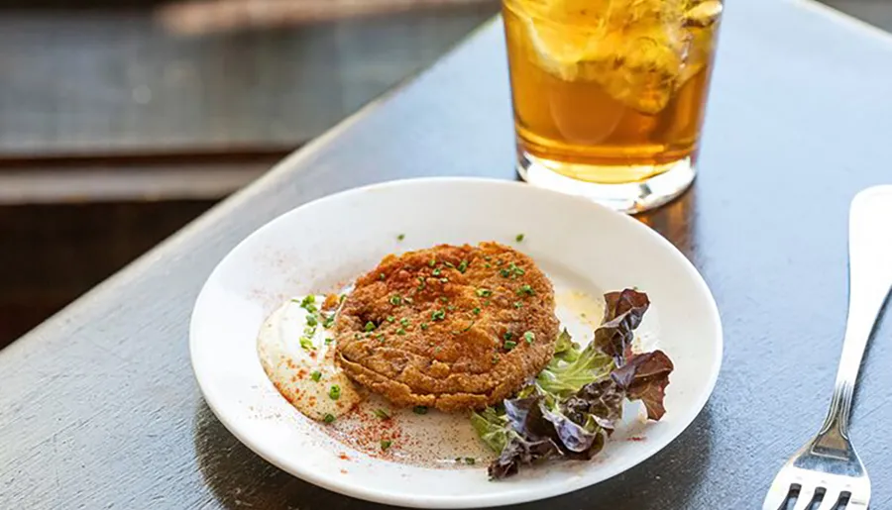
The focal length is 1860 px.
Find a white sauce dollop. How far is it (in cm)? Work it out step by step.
Pixel: (305, 361)
Edges: (278, 309), (334, 418)
Size in the image = √((334 - 278)² + (418 - 309)²) = 123 px
True size ≈ 4.3 cm
Depth = focal length × true size / size in the image = 1860 × 4.3 / 123 = 65.0 cm
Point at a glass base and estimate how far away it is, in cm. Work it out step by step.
Pixel: (613, 192)
Edges: (517, 172), (686, 188)
Size in the image = √((686 - 517)² + (188 - 172)²) = 170 px
True size ≈ 6.7 cm
Depth = focal length × true size / size in the image = 1860 × 6.7 / 170 = 73.3 cm
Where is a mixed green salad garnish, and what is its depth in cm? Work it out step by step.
Pixel: (578, 394)
Edges: (489, 467), (649, 305)
Size in the image = √((649 - 489)² + (467 - 305)²) = 228 px
True size ≈ 7.5 cm
Depth = focal length × true size / size in the image = 1860 × 7.5 / 228 = 61.2 cm
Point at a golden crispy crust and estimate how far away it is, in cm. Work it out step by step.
Pixel: (448, 326)
Edges: (337, 342), (553, 310)
Size in the image = √((553 - 337)² + (342 - 310)²) = 218 px
True size ≈ 7.6 cm
Depth = focal length × true size / size in the image = 1860 × 7.6 / 218 = 64.8 cm
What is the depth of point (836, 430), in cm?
62.0
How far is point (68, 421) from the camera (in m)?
0.644
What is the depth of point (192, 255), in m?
0.731
